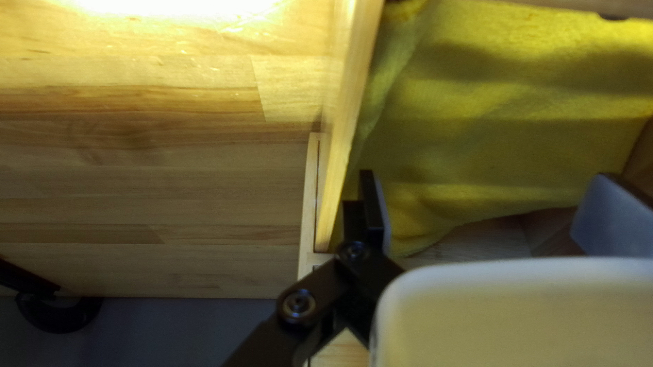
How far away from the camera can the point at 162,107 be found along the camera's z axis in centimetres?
20.5

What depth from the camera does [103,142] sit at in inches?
9.20

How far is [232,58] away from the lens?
17.6 centimetres

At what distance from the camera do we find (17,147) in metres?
0.240

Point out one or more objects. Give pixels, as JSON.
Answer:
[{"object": "drawer", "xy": [485, 127]}]

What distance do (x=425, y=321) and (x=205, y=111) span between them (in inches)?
7.08

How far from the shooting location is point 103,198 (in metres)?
0.294

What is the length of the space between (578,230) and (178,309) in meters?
0.546

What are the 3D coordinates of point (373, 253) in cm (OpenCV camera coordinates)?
(1.3, 1.9, 10.1)

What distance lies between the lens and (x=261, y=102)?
201 mm

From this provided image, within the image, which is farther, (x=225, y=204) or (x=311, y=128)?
(x=225, y=204)

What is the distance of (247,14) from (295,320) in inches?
5.16

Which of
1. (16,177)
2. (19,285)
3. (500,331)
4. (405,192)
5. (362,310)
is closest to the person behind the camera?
(500,331)

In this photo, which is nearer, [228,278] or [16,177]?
[16,177]

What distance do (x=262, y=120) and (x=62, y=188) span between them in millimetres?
187

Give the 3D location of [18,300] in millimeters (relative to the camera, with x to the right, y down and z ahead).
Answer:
(-392, 145, 458)

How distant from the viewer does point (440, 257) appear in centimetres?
23.7

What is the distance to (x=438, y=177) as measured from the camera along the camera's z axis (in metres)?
0.208
